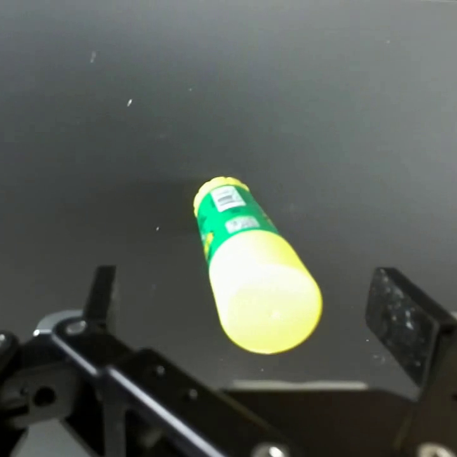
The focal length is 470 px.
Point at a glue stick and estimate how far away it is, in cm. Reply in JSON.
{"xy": [262, 283], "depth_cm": 14.0}
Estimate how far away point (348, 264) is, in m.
0.261
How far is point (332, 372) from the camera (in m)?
0.285
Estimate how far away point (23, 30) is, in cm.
22.2
